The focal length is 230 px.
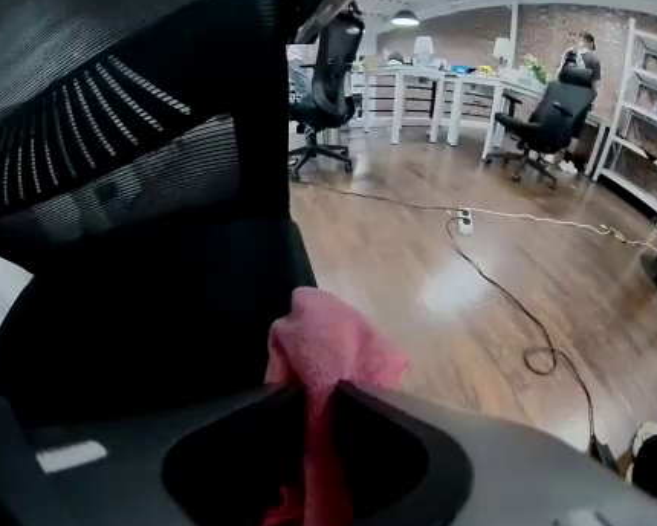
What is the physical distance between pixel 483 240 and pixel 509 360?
584mm

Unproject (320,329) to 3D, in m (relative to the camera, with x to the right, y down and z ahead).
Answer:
(-0.004, 0.034, 0.114)

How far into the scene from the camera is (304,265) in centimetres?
20.8

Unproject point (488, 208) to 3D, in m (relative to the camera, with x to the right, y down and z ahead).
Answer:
(0.905, -0.313, 1.151)

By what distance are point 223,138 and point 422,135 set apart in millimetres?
2864

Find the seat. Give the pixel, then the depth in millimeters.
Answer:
(144, 327), 159 millimeters

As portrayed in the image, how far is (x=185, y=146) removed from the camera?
0.599 ft

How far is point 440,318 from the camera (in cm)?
66.7

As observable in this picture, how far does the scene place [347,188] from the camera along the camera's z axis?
4.481 ft

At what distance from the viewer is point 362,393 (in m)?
0.086

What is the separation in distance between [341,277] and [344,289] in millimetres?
60

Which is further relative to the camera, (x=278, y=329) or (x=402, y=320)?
(x=402, y=320)

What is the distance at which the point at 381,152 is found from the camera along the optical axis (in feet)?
6.278

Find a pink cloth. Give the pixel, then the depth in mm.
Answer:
(326, 350), 107 mm

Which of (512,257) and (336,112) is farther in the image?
(336,112)

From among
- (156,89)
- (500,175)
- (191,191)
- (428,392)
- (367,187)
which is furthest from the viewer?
(500,175)

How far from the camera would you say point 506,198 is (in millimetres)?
1260

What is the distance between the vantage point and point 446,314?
678 mm

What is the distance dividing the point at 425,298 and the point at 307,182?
108.2 cm
